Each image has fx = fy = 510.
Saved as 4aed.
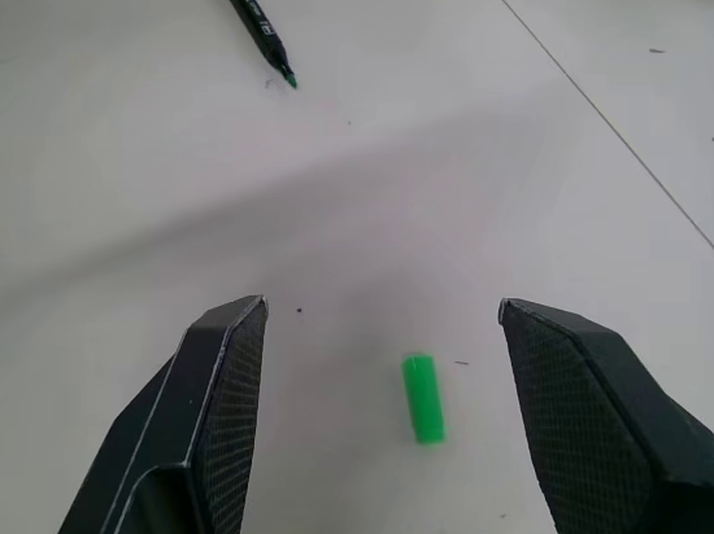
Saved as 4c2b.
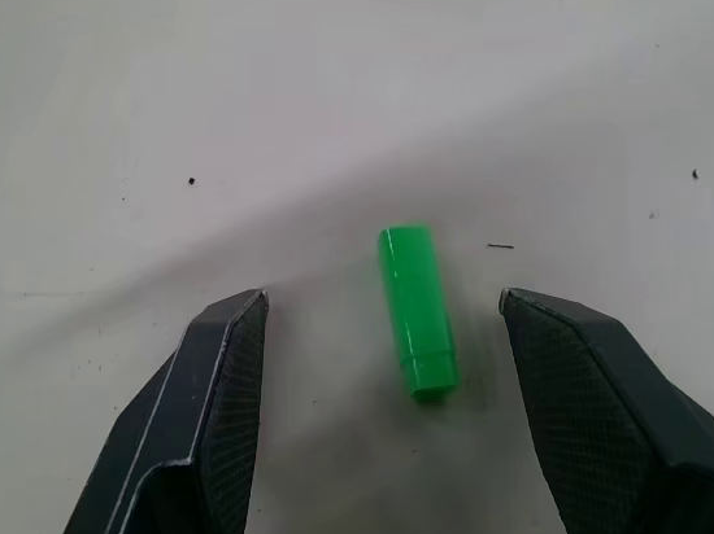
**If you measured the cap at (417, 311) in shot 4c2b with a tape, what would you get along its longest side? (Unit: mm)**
36

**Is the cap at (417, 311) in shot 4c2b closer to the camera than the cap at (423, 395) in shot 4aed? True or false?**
true

